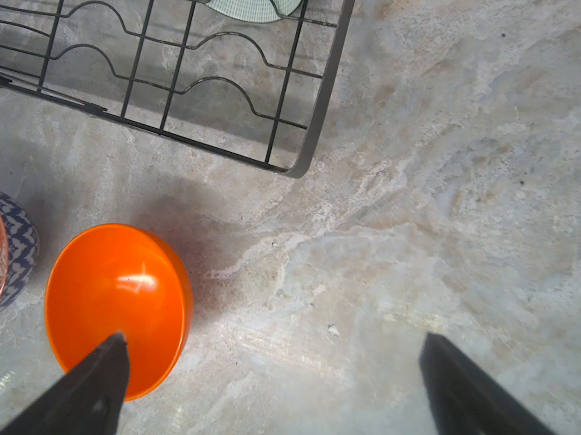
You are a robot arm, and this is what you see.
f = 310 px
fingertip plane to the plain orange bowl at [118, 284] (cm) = 13.0
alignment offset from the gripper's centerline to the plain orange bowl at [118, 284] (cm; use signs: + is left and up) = 12.6, -10.4
